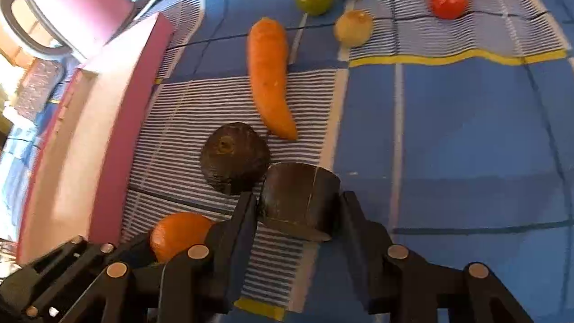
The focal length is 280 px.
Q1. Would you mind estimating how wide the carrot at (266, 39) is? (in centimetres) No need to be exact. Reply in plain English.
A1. The span of the carrot at (266, 39) from edge to edge is 2 centimetres.

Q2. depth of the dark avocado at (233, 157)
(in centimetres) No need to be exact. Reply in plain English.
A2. In this image, the depth of the dark avocado at (233, 157) is roughly 15 centimetres.

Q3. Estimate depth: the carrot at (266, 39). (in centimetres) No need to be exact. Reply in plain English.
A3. The estimated depth of the carrot at (266, 39) from the camera is 19 centimetres.

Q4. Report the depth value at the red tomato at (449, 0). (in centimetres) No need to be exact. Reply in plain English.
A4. Along the camera's viewing axis, the red tomato at (449, 0) is 16 centimetres out.

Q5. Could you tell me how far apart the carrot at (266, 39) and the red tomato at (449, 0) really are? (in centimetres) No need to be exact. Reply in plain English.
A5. The direct distance between the carrot at (266, 39) and the red tomato at (449, 0) works out to 14 centimetres.

